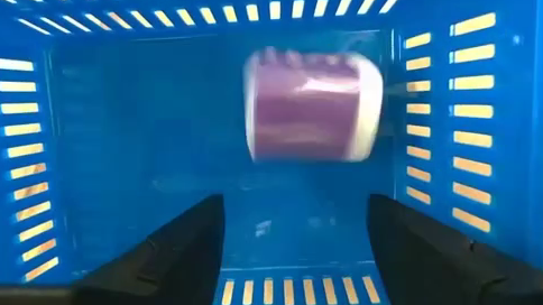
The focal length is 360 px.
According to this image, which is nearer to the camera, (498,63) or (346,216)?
(498,63)

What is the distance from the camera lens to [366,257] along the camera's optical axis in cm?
13.8

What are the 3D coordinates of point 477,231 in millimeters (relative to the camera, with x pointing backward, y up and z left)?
(-95, -20, -53)

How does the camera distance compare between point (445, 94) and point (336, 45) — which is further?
point (336, 45)

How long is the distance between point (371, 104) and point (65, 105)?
0.345ft

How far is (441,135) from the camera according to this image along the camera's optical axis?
0.348 feet

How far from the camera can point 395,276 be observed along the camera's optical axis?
8.9cm

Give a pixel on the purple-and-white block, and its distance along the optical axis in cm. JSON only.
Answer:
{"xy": [310, 107], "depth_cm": 9.7}

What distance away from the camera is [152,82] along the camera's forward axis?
0.413 feet

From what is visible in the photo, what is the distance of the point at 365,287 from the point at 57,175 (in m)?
0.122

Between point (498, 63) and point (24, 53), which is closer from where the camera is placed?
point (498, 63)

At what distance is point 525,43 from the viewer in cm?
7.3

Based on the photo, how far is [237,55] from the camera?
0.124 metres

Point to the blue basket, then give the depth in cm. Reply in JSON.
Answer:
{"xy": [487, 107], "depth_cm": 8.6}

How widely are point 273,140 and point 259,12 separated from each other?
3.9 cm

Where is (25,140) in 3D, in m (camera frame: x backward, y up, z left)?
(-0.118, 0.004, 0.082)

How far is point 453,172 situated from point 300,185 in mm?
52

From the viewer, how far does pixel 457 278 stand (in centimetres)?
6.6

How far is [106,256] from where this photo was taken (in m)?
0.140
